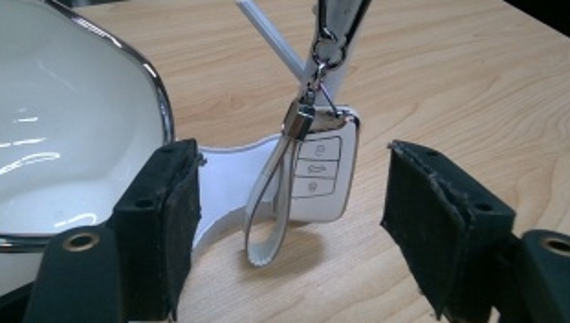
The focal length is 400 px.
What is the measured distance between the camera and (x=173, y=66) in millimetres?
324

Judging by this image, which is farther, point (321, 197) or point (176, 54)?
point (176, 54)

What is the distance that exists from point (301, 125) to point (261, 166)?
0.253ft

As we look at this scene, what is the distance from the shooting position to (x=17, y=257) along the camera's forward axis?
12.1 centimetres

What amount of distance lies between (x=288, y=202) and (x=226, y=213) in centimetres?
4.1

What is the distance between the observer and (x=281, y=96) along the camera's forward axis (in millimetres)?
324

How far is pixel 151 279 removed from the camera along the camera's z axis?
0.237ft

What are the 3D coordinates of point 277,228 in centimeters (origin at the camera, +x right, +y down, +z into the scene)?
(-0.4, 3.6, 21.5)

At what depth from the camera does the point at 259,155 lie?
0.850ft

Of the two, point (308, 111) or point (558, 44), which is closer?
point (308, 111)

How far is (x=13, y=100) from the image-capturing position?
0.19 meters

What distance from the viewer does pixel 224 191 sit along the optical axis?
9.23 inches

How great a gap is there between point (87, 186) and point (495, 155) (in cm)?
29.3

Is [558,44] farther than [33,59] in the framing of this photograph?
Yes

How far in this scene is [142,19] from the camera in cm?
36.3

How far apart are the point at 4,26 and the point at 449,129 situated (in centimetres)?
30.9

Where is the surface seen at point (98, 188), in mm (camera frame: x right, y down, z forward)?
(-104, 15, 215)

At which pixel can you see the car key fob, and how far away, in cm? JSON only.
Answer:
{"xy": [319, 177], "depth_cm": 20.9}
